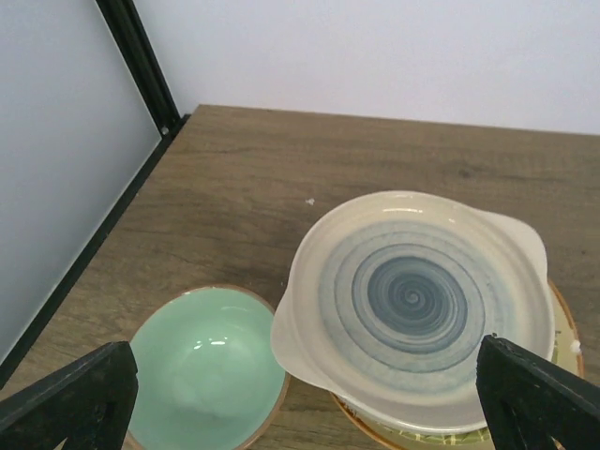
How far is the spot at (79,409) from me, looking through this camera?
2.8 inches from the camera.
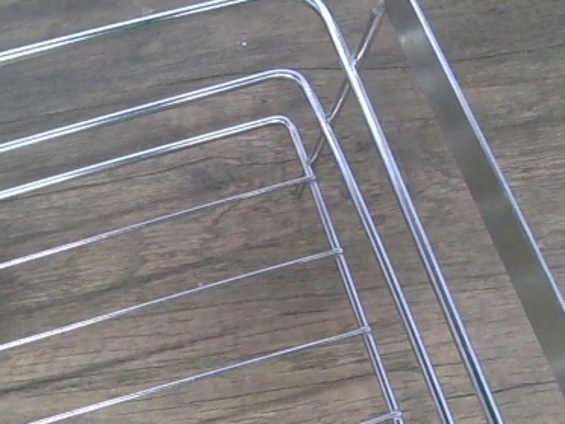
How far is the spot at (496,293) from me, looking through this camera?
9.2 inches from the camera.
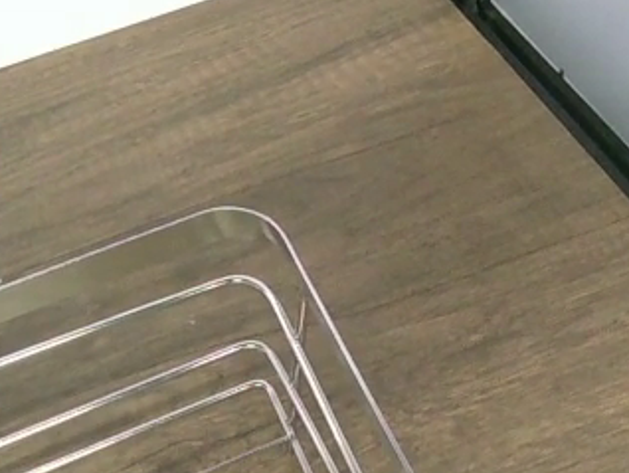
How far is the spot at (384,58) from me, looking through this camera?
18.2 inches from the camera.
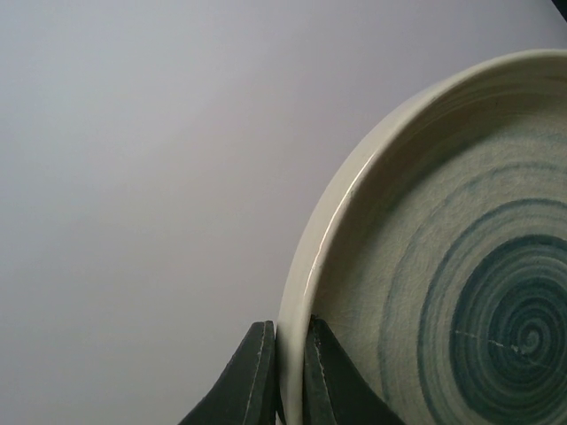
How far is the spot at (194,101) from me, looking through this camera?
18.3 inches from the camera.
